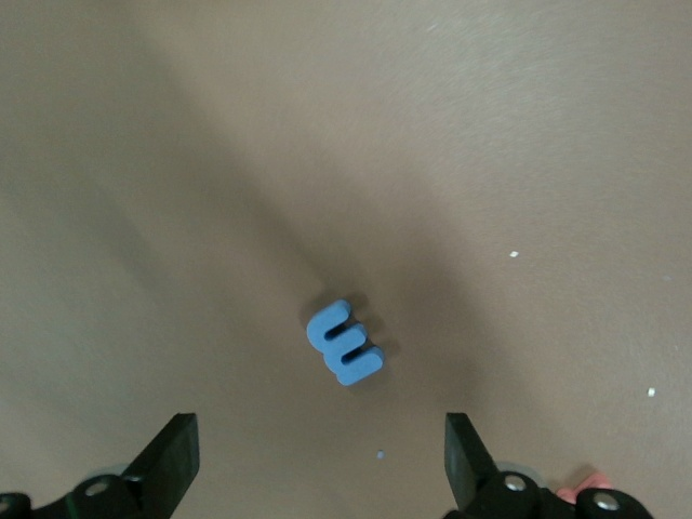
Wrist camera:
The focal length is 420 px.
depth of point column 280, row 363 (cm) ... 20.8
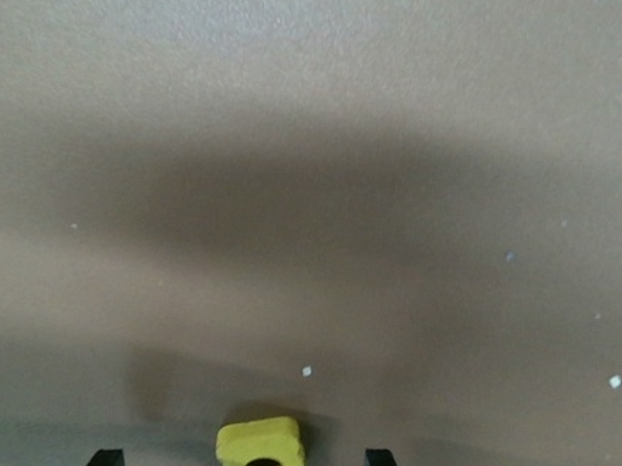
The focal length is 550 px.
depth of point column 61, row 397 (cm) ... 15.2
